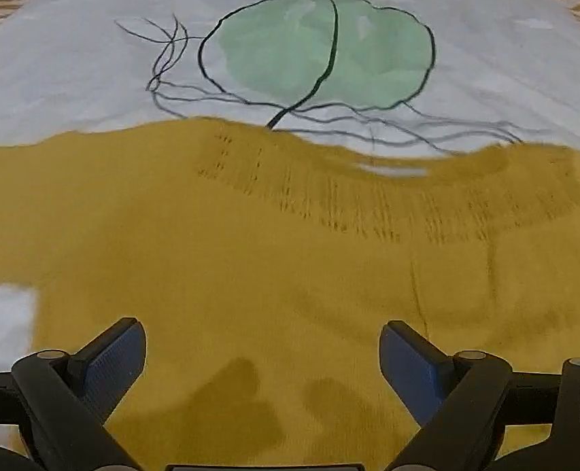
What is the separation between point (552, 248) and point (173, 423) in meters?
0.239

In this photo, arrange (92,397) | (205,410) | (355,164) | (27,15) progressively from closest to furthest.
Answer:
(92,397) → (205,410) → (355,164) → (27,15)

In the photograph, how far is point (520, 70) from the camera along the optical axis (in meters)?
0.447

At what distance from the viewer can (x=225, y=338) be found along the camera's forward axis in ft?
0.796

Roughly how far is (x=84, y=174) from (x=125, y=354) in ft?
0.754

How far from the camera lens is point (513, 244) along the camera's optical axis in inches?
11.34

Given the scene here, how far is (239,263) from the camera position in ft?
0.900

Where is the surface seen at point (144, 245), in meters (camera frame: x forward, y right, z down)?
(0.278, -0.082, 0.006)

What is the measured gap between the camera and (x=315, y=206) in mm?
306

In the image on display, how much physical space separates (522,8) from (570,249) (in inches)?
17.43

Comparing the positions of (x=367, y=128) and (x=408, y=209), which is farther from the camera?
(x=367, y=128)

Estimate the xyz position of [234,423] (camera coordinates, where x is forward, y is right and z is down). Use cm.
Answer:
(21.3, -2.4, 8.4)

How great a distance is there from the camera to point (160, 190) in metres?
0.311

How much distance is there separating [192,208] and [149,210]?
0.026 meters

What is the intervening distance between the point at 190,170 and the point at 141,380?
0.495ft

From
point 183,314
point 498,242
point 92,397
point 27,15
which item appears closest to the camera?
point 92,397

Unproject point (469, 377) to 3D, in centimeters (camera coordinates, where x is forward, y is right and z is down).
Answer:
(9.2, 3.5, 2.8)

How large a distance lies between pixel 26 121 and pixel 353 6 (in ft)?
1.217

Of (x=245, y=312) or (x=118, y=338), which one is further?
(x=245, y=312)

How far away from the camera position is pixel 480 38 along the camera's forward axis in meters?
0.491

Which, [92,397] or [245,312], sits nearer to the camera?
[92,397]

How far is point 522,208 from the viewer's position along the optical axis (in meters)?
0.307

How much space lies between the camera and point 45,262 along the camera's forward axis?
0.265m
